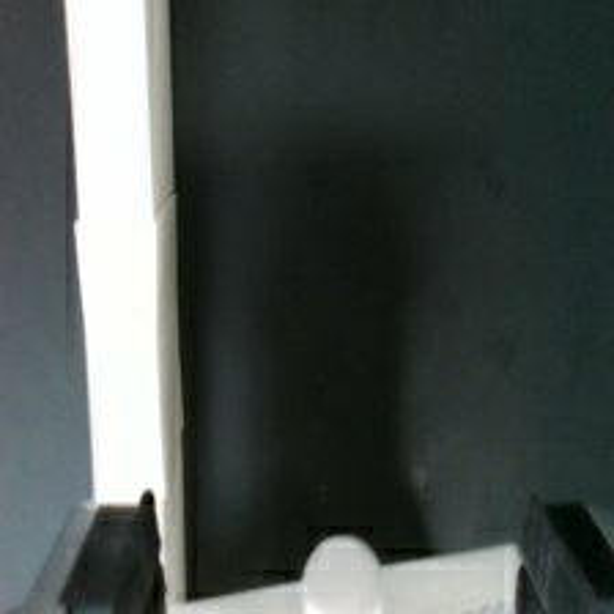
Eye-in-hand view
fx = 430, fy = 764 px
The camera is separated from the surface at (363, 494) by 181 mm.
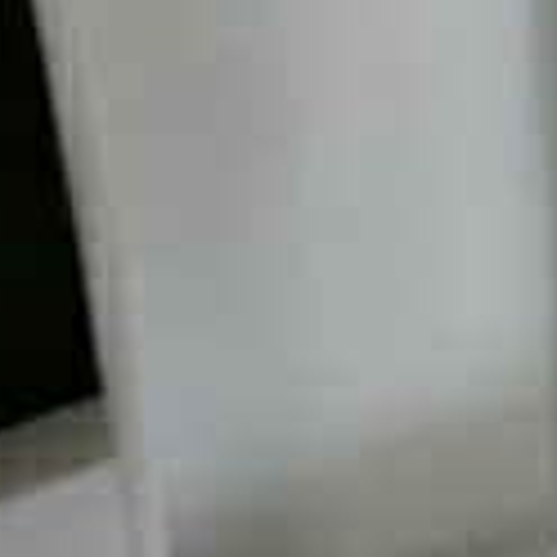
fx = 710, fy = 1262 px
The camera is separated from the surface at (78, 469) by 191 mm.
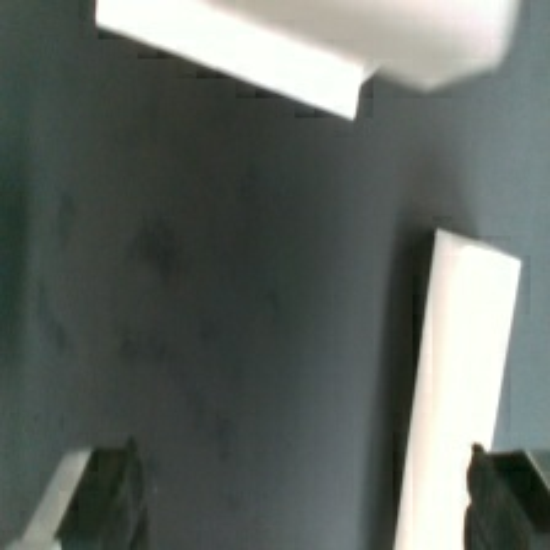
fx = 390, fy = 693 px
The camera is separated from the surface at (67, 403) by 187 mm.
